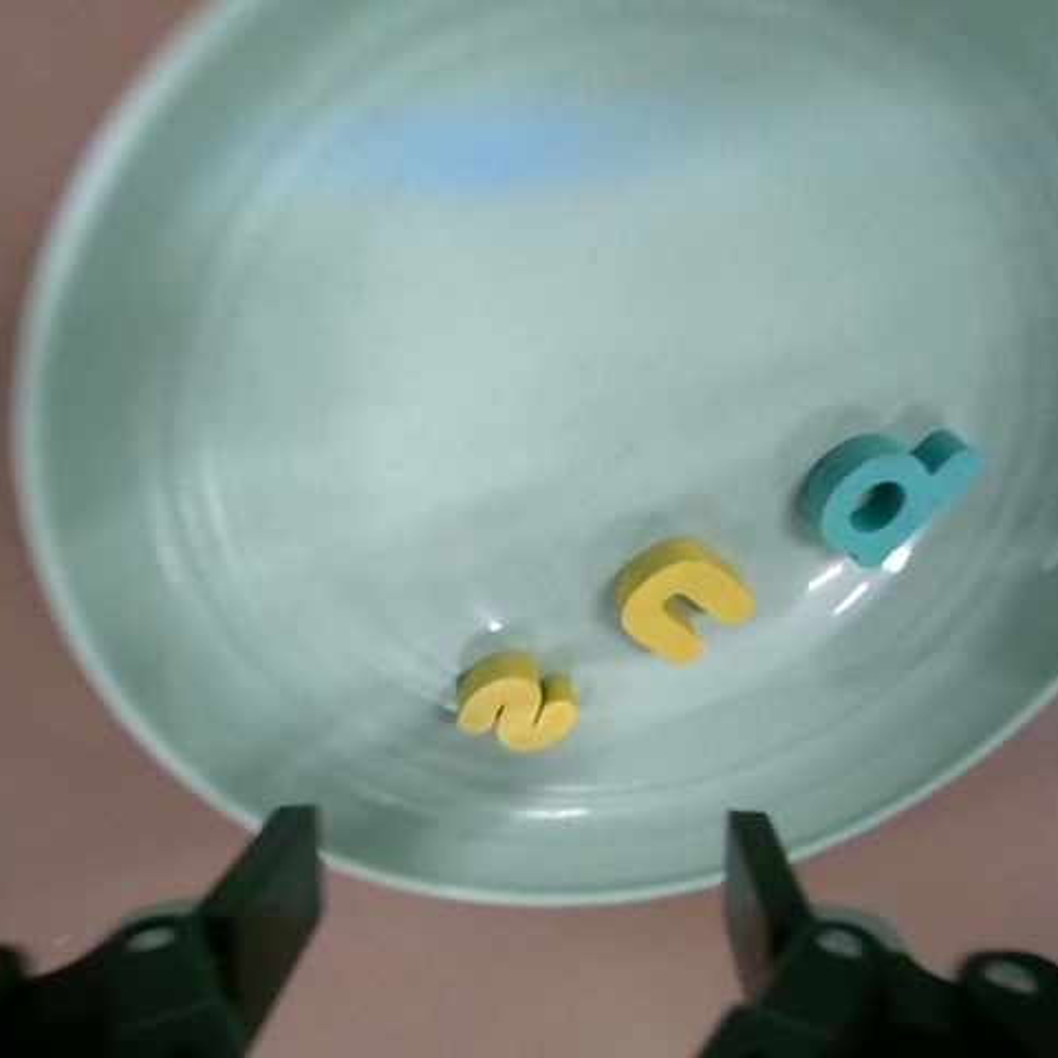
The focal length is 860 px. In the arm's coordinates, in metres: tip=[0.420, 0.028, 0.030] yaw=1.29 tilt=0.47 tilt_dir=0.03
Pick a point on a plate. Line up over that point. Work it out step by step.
Plate: pixel (206, 373)
Going straight down, the gripper lands at: (514, 739)
Gap right in the picture ≈ -0.045 m
Gap up in the picture ≈ 0.088 m
Picture right, in the arm's axes = (cos(yaw), sin(yaw)) = (cos(1.29), sin(1.29)) = (0.277, 0.961)
Picture up, in the arm's axes = (-sin(yaw), cos(yaw)) = (-0.961, 0.277)
Move = gap right * picture right + gap up * picture up = -0.045 * (0.277, 0.961) + 0.088 * (-0.961, 0.277) = (-0.097, -0.019) m
Goal = tip + move = (0.420, 0.028) + (-0.097, -0.019) = (0.323, 0.009) m
Distance to move = sqrt((-0.097)^2 + (-0.019)^2) = 0.099 m
Lined up to begin with (within 0.02 m)? 0.099 >= 0.02, so no
